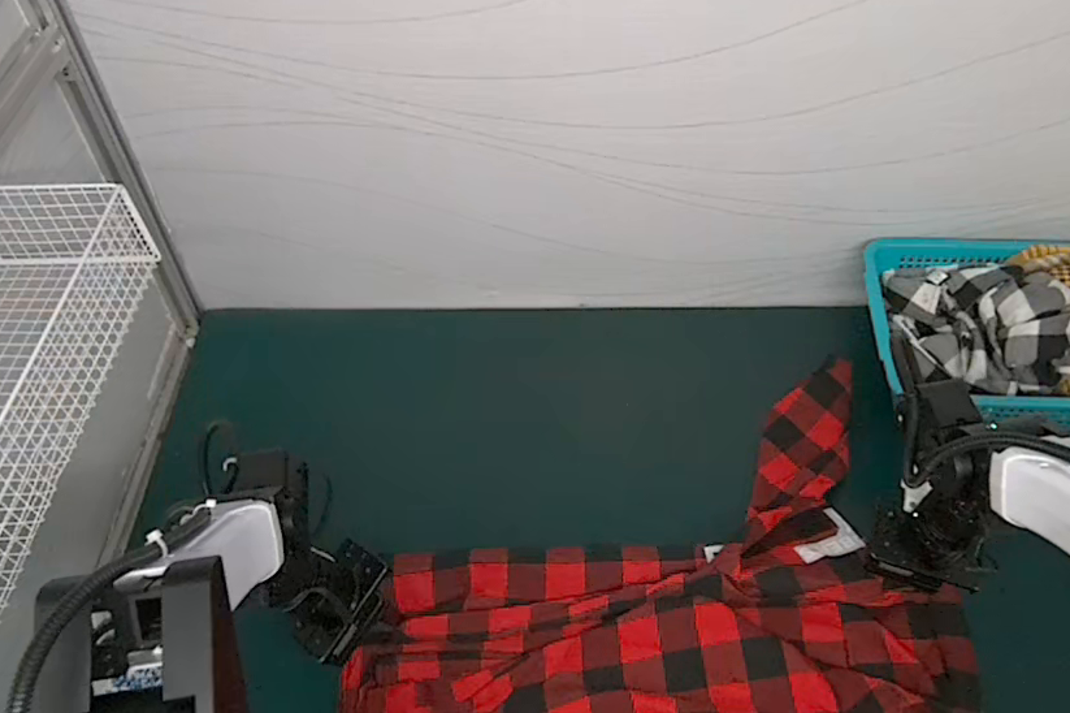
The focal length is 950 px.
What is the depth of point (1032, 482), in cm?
65.1
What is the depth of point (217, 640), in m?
0.499
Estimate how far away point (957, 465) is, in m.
0.715
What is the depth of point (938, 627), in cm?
94.0
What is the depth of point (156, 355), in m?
1.226
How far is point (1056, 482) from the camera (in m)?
0.633
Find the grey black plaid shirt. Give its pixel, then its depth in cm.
(1018, 320), 107.8 cm
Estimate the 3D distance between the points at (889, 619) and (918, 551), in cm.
14.8
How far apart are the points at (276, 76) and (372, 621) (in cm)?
58.9
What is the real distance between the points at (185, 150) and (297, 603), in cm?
59.7
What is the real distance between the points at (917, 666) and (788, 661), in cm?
12.5
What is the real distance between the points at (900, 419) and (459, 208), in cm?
58.5
